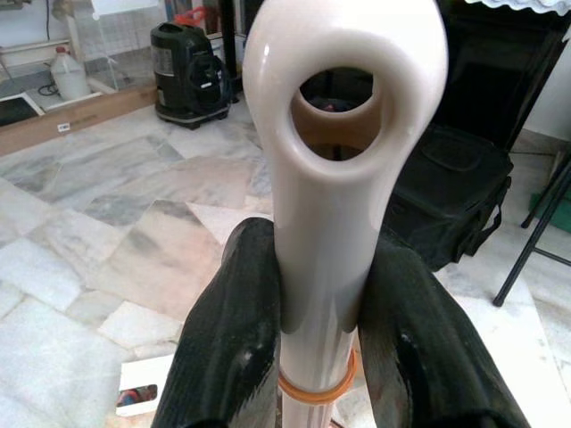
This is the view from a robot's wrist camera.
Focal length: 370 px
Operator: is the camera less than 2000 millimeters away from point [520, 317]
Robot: Yep
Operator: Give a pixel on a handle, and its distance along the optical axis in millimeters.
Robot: [326, 215], 62 millimeters
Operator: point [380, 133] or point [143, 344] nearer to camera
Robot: Point [380, 133]
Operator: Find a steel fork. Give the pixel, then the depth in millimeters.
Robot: Not found
